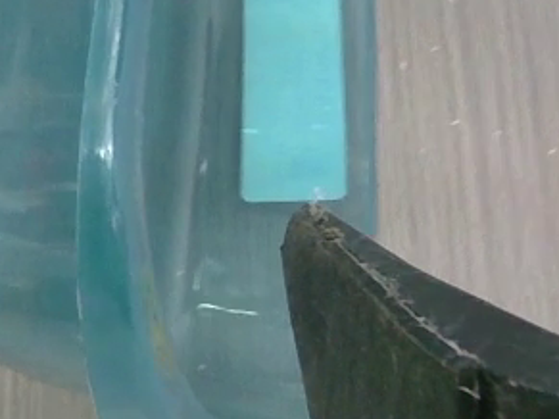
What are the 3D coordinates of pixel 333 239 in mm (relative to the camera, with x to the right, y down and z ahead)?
(7, 4, 127)

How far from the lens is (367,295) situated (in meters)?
0.11

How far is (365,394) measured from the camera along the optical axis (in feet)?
0.36

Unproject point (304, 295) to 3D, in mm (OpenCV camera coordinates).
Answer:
(3, 14, 140)

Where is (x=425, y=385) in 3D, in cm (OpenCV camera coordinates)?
(1.4, 1.8, 9.1)

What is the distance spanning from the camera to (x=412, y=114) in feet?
1.54

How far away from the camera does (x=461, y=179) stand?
1.554 feet

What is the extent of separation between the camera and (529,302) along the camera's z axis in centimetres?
47.7

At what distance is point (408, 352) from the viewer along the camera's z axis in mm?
95

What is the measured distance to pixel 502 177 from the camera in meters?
0.49

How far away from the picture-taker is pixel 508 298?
47.2cm

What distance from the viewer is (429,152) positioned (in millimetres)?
468
